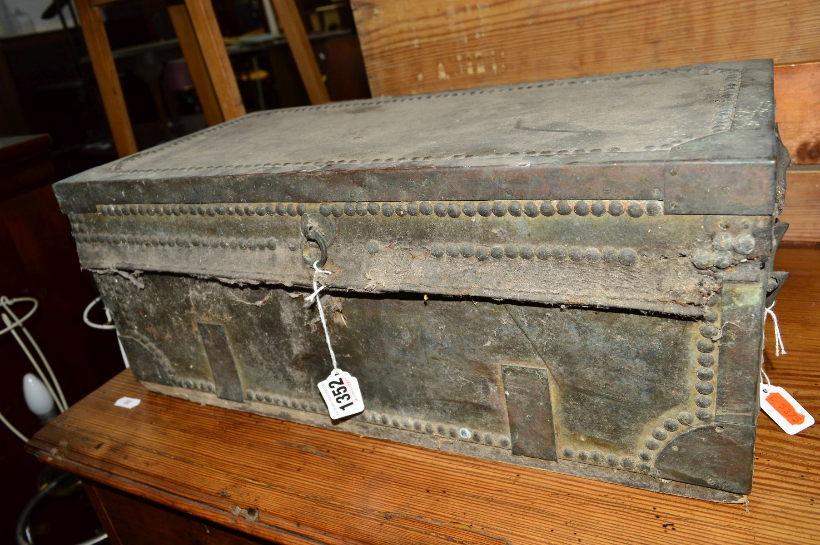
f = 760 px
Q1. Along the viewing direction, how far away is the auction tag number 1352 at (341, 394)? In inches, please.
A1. ~24.6 in

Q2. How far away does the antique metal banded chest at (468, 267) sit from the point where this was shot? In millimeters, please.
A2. ~531 mm

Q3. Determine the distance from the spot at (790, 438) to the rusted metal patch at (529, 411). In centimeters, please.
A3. ~20.2 cm

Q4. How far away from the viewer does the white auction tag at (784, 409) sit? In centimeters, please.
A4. ~59.4 cm

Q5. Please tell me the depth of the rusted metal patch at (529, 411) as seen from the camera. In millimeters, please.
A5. ~559 mm

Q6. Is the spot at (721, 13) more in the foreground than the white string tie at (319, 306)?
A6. nope

